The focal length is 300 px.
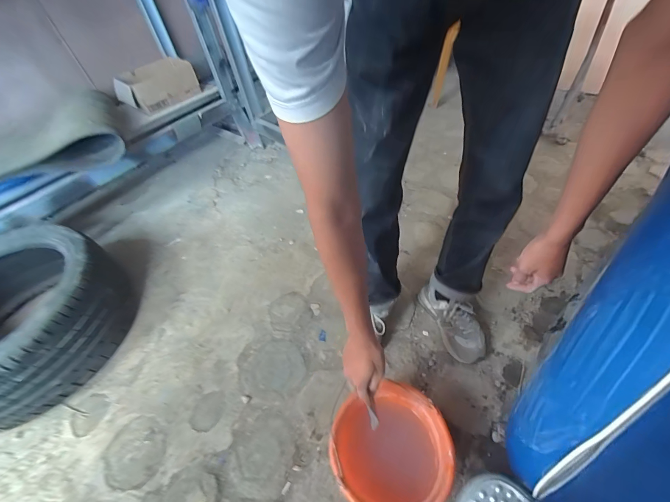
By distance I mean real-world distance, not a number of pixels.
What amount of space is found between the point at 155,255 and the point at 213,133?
2.747 ft

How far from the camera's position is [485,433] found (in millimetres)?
750

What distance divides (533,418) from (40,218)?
1729 mm

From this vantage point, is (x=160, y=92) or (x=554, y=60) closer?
(x=554, y=60)

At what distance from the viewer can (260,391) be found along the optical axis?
0.87m

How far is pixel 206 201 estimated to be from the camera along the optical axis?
57.00 inches

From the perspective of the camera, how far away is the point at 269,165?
1.58 meters

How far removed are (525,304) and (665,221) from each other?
2.182 feet

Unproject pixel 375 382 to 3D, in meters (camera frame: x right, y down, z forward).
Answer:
(0.072, 0.236, 0.543)

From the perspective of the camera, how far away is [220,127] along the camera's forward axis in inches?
67.42

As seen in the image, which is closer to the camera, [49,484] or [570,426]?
[570,426]

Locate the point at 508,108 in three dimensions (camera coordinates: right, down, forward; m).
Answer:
(0.305, -0.251, 0.532)

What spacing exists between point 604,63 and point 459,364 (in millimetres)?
1413

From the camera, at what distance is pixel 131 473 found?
765 mm

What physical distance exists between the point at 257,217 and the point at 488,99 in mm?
1041

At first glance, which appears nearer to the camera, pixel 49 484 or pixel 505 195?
pixel 505 195

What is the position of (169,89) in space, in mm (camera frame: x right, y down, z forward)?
(-741, -722, 1352)

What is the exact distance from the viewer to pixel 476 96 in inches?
22.10

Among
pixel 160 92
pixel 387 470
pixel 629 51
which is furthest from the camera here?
pixel 160 92

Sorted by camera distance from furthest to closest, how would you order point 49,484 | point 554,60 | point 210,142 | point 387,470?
point 210,142 > point 49,484 > point 387,470 > point 554,60

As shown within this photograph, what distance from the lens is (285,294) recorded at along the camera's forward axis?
1.08 meters

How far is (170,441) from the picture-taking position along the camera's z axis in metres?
0.80

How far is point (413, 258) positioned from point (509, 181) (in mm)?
536
